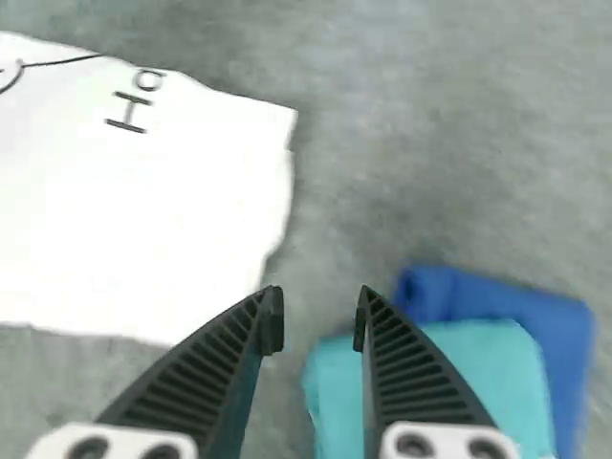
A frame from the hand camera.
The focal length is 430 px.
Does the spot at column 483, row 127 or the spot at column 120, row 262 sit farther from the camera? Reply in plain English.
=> Between the spot at column 483, row 127 and the spot at column 120, row 262, the one lying at greater depth is the spot at column 483, row 127.
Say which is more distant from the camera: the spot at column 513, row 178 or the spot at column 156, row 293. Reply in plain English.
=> When the spot at column 513, row 178 and the spot at column 156, row 293 are compared by camera distance, the farther is the spot at column 513, row 178.
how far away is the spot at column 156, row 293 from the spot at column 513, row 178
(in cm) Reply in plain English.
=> The vector from the spot at column 513, row 178 to the spot at column 156, row 293 has a length of 24.4 centimeters.
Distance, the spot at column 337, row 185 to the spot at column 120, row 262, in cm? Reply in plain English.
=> Measured point to point, the spot at column 337, row 185 and the spot at column 120, row 262 are 13.4 centimeters apart.
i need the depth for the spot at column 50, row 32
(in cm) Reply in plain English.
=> From where the picture was taken, the spot at column 50, row 32 is about 24.3 centimeters away.
